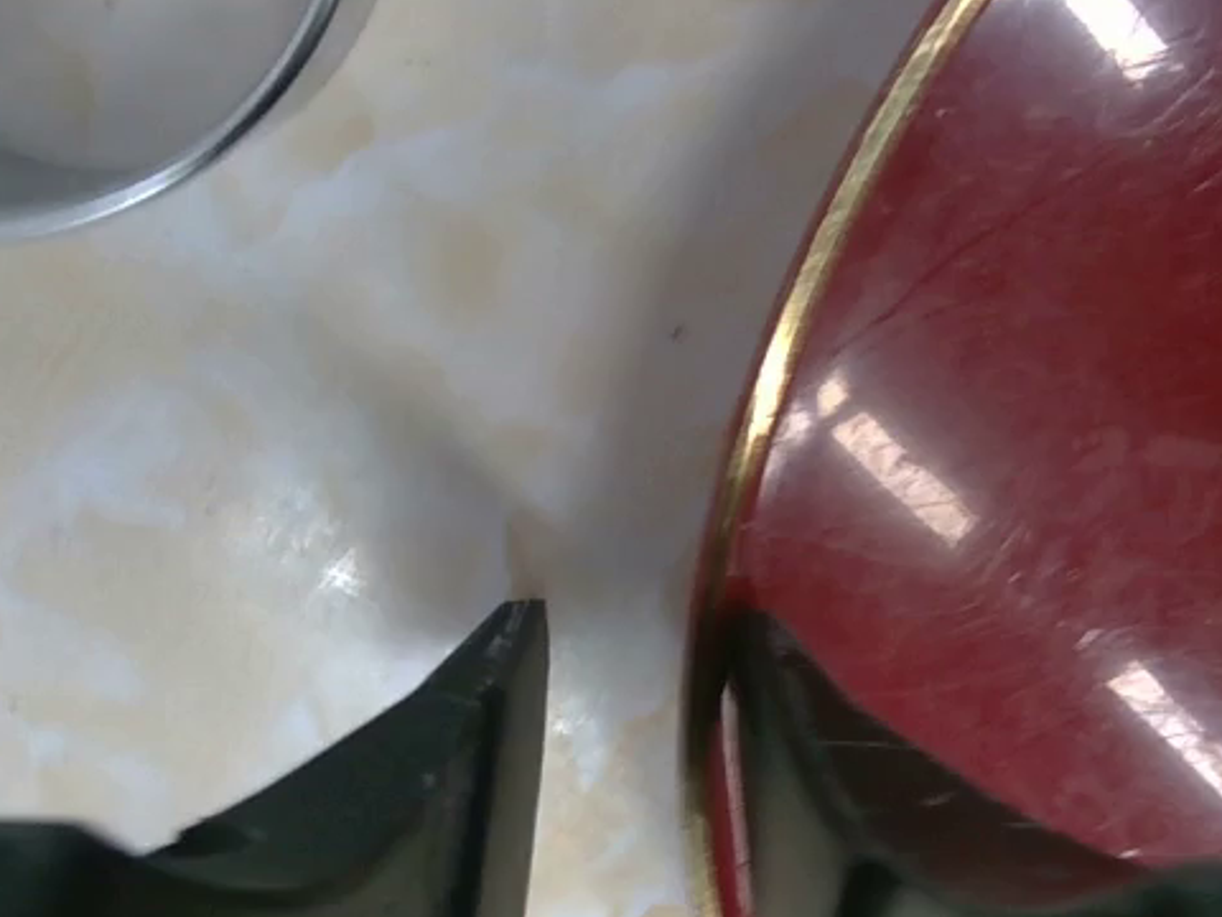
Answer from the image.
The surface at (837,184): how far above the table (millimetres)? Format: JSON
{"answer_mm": 0}

